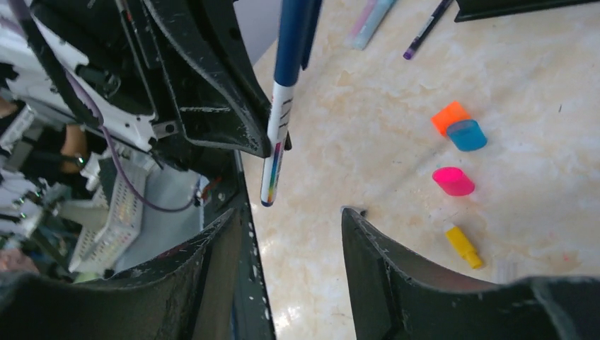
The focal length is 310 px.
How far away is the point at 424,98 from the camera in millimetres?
351

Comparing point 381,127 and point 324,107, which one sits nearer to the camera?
point 381,127

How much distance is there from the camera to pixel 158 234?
0.706m

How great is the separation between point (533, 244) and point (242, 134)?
225 mm

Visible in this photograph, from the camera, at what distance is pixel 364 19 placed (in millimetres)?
475

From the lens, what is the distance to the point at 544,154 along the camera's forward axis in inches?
9.62

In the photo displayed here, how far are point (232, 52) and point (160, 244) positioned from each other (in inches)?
23.99

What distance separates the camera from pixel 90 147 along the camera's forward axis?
1.386m

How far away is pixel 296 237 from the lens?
0.401 meters

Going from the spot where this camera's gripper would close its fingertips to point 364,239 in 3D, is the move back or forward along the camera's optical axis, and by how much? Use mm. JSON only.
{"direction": "back", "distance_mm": 46}

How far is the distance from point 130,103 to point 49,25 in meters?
0.098

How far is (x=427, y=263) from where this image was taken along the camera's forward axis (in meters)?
0.084

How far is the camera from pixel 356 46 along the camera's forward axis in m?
0.470

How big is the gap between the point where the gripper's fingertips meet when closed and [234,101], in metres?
0.068

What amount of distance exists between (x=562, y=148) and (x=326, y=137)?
0.267m

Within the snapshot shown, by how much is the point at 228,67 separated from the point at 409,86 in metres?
0.267

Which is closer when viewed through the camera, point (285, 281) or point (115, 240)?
point (285, 281)

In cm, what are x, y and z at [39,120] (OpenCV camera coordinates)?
(-64.2, -12.7, 74.5)

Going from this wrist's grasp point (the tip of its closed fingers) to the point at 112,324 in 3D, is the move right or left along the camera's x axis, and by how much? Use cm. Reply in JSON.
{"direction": "left", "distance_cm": 2.6}

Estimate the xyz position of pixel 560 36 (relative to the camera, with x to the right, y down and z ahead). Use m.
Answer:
(0.236, -0.123, 0.274)

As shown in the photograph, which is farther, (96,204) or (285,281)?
(96,204)

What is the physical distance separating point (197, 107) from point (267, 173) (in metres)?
0.067

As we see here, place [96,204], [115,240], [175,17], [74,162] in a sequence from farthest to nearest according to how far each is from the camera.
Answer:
1. [74,162]
2. [96,204]
3. [115,240]
4. [175,17]

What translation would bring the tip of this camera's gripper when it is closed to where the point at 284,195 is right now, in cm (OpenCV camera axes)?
(-1.9, 1.5, 30.6)

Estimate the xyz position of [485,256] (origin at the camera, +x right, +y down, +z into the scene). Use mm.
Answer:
(148, 67, 243)

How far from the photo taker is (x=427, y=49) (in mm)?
379

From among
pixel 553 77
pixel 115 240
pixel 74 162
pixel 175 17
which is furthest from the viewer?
pixel 74 162
